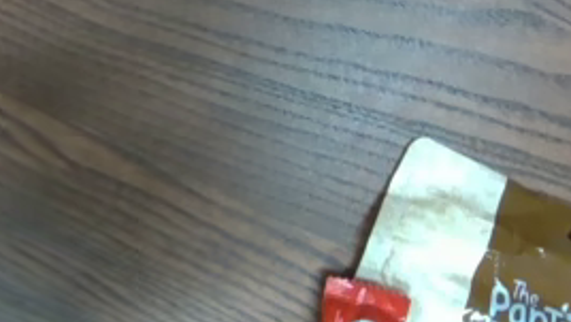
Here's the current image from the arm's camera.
camera to point <207, 52> distance pls Answer: Around 0.274m.
How far is point <303, 318> from where the picture was taken? Answer: Around 0.294m.
Estimate the camera's range to point <116, 143>. Answer: Around 0.274m.
